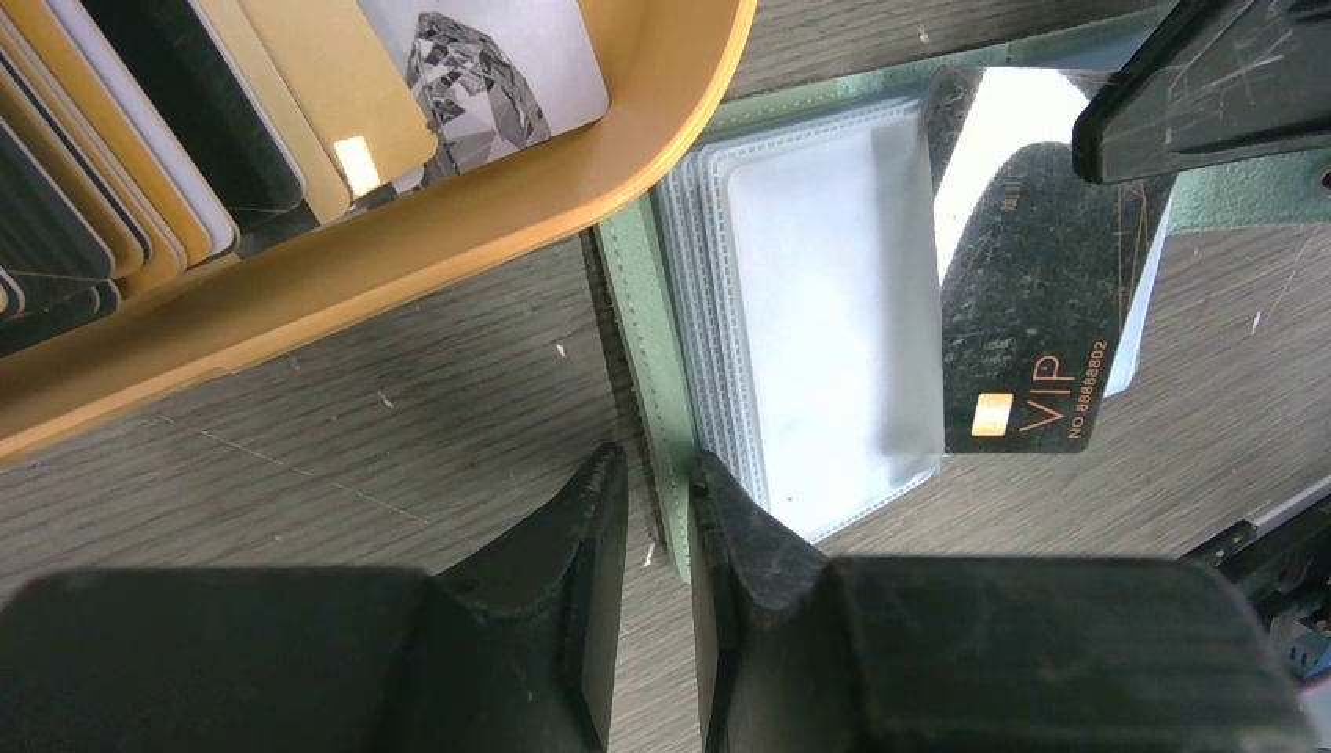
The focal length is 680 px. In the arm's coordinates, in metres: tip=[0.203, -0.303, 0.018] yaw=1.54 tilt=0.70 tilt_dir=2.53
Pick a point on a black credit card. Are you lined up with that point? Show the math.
Black credit card: pixel (1046, 236)
Where the gripper would land if it went straight down: (652, 460)
Error right in the image: about 0.081 m
Error up in the image: about 0.049 m
Image right, in the arm's axes = (cos(yaw), sin(yaw)) = (cos(1.54), sin(1.54)) = (0.031, 1.000)
Image up, in the arm's axes = (-sin(yaw), cos(yaw)) = (-1.000, 0.031)
Move = error right * image right + error up * image up = 0.081 * (0.031, 1.000) + 0.049 * (-1.000, 0.031) = (-0.046, 0.083) m
New position = tip + move = (0.203, -0.303) + (-0.046, 0.083) = (0.157, -0.220) m
Length of the move = sqrt((-0.046)^2 + 0.083^2) = 0.095 m
Lined up (within 0.02 m)? 0.095 >= 0.02, so no
